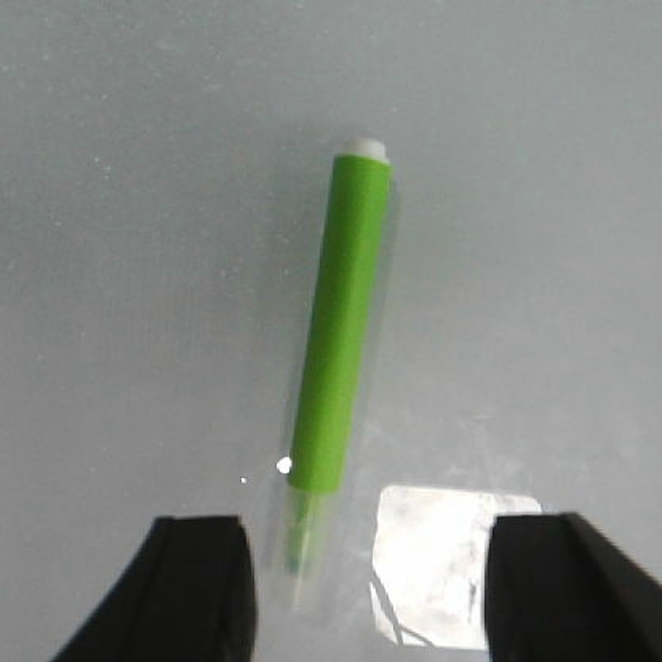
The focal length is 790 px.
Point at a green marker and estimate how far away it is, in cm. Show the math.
Pixel: (357, 208)
Edge pixels: (298, 602), (366, 140)
Size in the image = sqrt((366 - 298)^2 + (602 - 140)^2) = 467 px
True size: about 13.8 cm
Distance from the camera = focal length * true size / size in the image = 790 * 13.8 / 467 = 23.3 cm
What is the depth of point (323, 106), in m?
0.225
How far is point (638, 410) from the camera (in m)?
0.237
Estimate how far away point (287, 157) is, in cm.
22.6
